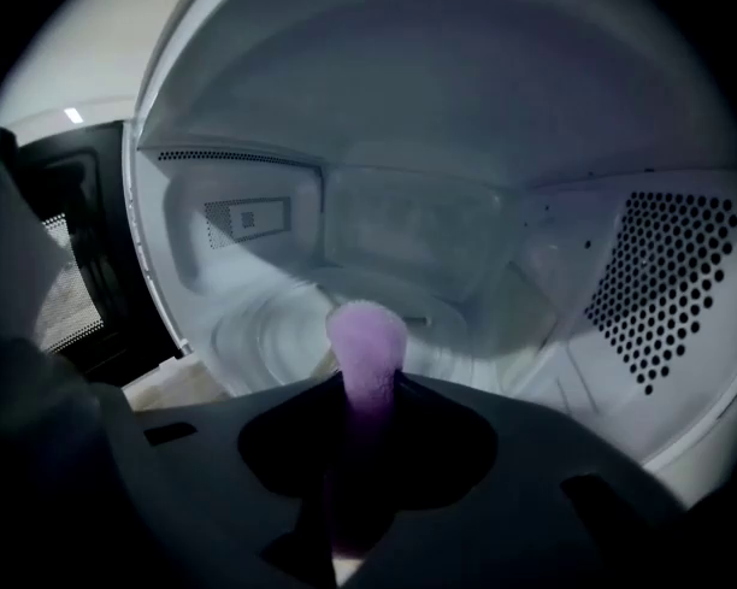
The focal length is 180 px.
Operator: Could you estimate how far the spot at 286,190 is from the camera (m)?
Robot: Roughly 0.234 m.
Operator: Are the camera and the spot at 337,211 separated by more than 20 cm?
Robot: Yep
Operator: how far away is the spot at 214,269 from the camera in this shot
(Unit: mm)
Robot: Around 178 mm.
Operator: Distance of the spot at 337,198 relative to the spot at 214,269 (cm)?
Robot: Straight line: 22.3 cm.
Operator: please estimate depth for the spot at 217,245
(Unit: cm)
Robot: It's 17.4 cm away.
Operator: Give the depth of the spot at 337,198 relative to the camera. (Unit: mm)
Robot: Estimated at 290 mm.
